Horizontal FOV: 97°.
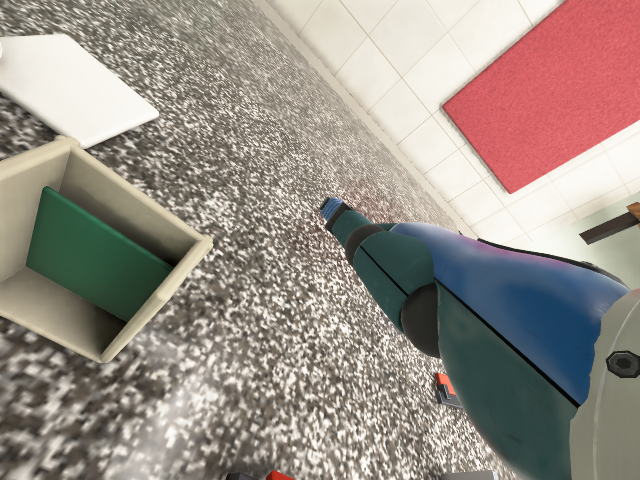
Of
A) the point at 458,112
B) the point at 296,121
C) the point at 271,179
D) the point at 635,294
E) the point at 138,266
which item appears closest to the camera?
the point at 635,294

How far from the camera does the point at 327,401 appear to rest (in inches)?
13.29

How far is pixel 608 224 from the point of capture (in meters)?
1.339

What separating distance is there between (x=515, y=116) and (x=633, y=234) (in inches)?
40.38

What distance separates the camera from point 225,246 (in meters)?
0.354

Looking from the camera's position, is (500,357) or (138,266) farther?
(138,266)

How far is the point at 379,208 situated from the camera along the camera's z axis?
793mm

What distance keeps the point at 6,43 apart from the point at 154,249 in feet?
0.988

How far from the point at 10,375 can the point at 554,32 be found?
5.323 feet

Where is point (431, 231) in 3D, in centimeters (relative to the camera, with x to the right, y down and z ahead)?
(4.2, -0.3, 10.7)

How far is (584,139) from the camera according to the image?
4.087ft

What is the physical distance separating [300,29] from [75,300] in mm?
1365

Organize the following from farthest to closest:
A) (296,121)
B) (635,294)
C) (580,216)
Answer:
(580,216)
(296,121)
(635,294)

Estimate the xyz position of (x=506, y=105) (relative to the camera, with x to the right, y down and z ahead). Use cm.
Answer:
(80.0, -57.7, 121.8)

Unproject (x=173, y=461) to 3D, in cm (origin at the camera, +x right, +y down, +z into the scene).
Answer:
(-11.1, 16.7, 21.4)

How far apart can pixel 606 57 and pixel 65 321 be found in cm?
170.5

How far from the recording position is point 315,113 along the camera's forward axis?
842 millimetres

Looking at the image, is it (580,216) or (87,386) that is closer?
(87,386)

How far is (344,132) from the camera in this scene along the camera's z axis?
94.0cm

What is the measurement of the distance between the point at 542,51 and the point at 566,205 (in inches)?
30.78

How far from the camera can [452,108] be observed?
1260mm

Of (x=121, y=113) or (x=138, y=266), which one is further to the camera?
(x=121, y=113)

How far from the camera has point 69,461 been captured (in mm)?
180
